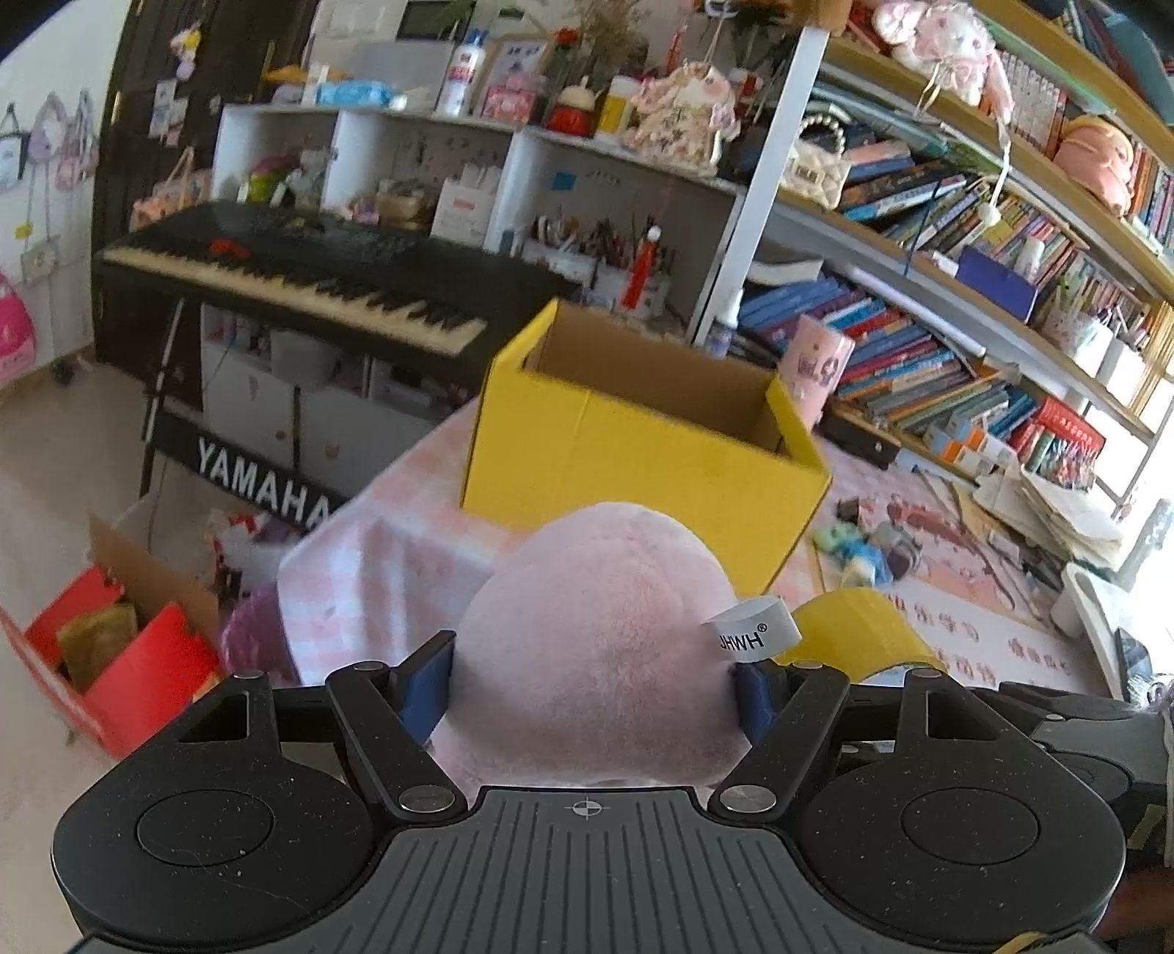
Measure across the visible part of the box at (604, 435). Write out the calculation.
Real size ≈ 23.5 cm
Edges: (482, 397), (819, 502)
Size in pixels = √((819 − 482)² + (502 − 397)²) = 353 px
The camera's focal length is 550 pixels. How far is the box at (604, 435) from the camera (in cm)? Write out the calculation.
Depth = focal length × real size / size in pixels = 550 × 23.5 / 353 = 36.6 cm
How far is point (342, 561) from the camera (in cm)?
38.1
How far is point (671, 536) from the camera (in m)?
0.128
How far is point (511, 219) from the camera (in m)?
0.908
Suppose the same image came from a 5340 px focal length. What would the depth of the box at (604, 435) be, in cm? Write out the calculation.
Depth = focal length × real size / size in pixels = 5340 × 23.5 / 353 = 355.5 cm
